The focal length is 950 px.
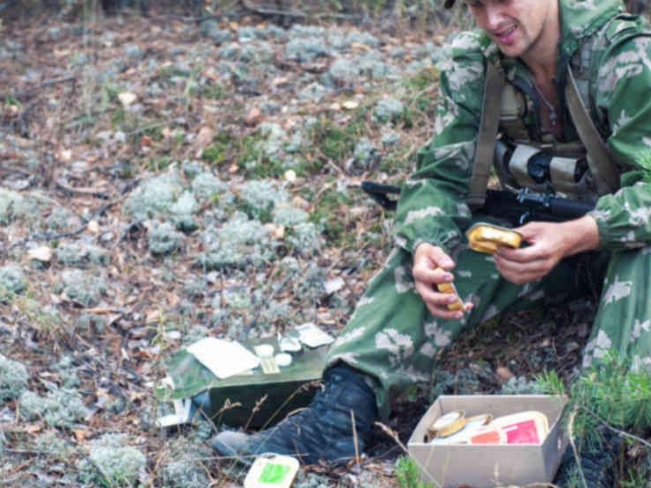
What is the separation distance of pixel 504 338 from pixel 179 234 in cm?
186

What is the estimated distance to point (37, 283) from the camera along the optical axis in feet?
15.0

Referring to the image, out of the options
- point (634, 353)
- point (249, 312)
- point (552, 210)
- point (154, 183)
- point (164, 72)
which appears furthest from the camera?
point (164, 72)

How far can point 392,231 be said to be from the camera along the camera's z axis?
15.5 ft

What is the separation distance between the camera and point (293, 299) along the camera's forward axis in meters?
4.55

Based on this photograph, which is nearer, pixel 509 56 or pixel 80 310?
pixel 509 56

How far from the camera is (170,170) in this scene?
18.1 feet

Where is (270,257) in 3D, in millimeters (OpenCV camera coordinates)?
(-279, 67, 4825)

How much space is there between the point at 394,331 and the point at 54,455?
1301mm

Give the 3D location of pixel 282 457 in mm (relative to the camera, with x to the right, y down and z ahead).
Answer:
(-144, 726, 3232)

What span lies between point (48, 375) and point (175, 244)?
1.17 m

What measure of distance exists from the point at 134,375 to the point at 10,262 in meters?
1.08

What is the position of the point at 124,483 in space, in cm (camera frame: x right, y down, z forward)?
(-69, 82, 327)

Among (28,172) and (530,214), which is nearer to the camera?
(530,214)

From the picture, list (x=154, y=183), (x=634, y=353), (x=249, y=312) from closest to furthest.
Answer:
(x=634, y=353) → (x=249, y=312) → (x=154, y=183)

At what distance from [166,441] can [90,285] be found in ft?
4.21

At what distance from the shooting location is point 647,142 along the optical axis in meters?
3.09

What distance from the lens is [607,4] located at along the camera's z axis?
3.36 m

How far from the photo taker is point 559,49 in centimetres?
340

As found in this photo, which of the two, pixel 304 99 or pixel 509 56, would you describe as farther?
pixel 304 99

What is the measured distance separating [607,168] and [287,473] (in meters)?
1.57

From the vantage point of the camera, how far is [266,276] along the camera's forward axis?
15.5 ft

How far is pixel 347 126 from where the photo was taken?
18.5 ft
